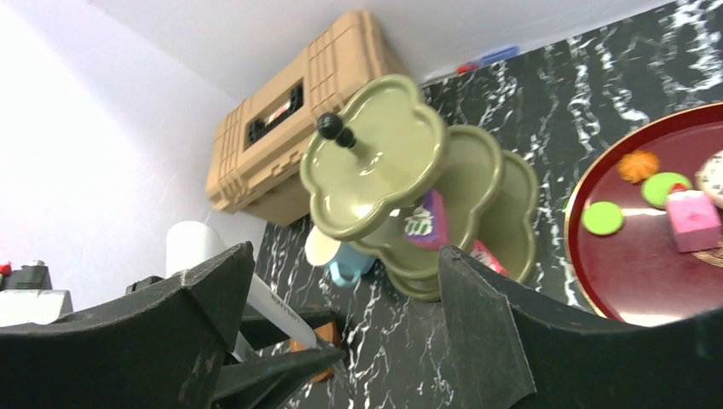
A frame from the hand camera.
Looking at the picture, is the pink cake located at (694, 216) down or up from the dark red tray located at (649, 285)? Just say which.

Up.

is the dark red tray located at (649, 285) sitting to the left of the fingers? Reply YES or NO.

NO.

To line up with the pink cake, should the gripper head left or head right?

Right.

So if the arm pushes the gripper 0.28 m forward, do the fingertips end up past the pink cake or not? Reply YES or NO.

YES.

